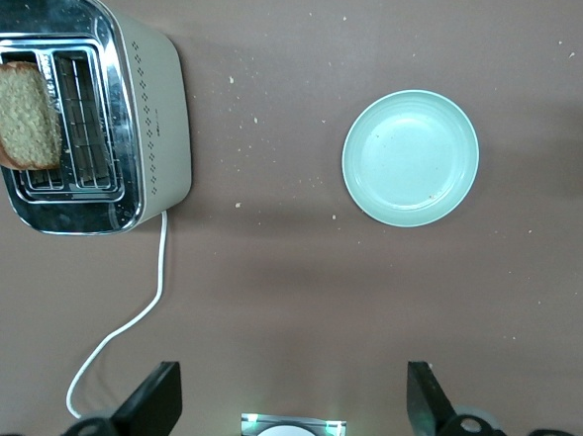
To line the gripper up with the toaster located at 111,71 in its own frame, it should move 199 millimetres to the left and 196 millimetres up.
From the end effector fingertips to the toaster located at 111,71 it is 365 millimetres.
